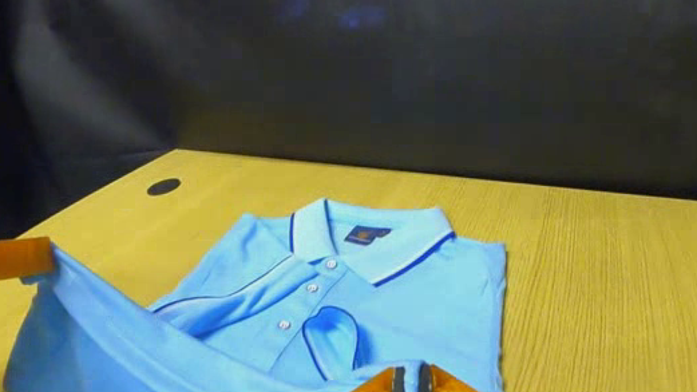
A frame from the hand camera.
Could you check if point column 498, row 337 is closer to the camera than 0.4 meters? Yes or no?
yes

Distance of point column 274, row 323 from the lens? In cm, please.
about 33.1 centimeters

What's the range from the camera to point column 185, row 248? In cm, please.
about 46.1 centimeters

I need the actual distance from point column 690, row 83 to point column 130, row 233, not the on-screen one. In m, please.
about 0.707 meters

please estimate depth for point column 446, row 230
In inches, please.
about 16.3 inches

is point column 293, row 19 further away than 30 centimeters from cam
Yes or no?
yes

